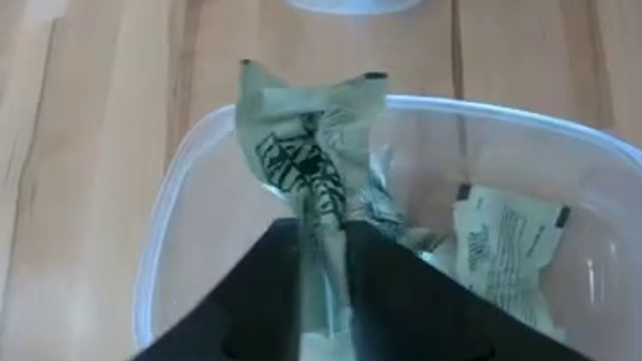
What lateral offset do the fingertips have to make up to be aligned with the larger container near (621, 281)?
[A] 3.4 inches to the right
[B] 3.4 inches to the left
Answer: A
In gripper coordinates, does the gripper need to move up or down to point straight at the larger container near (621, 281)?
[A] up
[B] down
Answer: B
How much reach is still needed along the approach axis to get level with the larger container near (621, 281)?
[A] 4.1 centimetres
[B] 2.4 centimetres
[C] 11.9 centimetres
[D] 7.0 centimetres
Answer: A
